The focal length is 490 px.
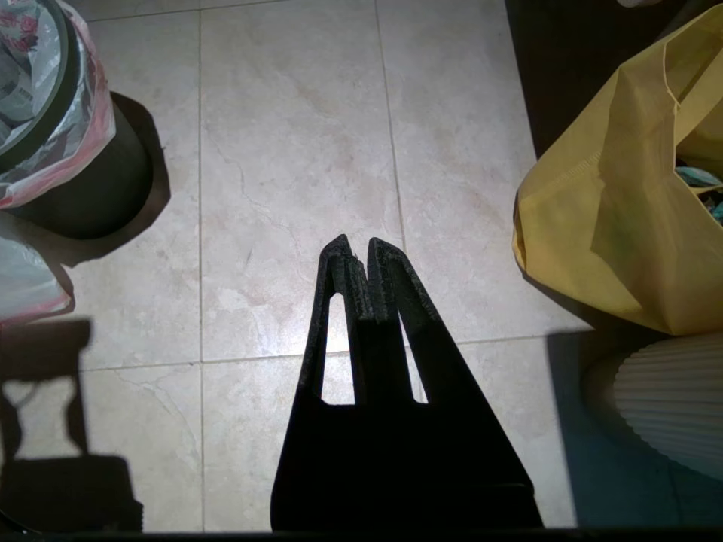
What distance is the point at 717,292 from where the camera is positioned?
0.448m

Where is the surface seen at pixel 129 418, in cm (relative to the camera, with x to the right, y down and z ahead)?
(-32.5, 20.7, 65.6)

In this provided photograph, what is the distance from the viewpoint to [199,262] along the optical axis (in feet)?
2.340

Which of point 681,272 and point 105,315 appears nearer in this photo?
point 681,272

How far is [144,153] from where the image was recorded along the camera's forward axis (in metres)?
0.720

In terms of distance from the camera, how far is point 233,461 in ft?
2.115

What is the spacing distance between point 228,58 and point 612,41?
61.8 cm

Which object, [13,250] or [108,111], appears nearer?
[108,111]

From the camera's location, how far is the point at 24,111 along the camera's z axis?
56.5cm

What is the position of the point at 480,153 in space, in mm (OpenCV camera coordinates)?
(179, -181, 756)

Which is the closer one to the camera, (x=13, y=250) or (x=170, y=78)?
(x=13, y=250)

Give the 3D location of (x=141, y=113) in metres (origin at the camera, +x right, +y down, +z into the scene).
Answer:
(-0.361, -0.258, 0.767)

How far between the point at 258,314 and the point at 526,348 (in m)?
0.381

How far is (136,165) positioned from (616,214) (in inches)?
24.59

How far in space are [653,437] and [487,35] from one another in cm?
62.7

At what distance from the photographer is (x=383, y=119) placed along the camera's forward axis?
2.512 ft

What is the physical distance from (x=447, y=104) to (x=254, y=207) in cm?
34.3

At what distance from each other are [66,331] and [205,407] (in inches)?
9.46

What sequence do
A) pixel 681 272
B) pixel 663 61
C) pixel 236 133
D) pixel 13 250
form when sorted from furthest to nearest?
pixel 236 133, pixel 13 250, pixel 681 272, pixel 663 61

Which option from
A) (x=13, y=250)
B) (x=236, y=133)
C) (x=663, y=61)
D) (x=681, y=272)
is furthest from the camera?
(x=236, y=133)

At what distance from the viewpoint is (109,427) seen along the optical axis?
0.653 metres

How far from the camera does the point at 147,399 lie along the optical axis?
663 mm

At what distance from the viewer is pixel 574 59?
30.99 inches
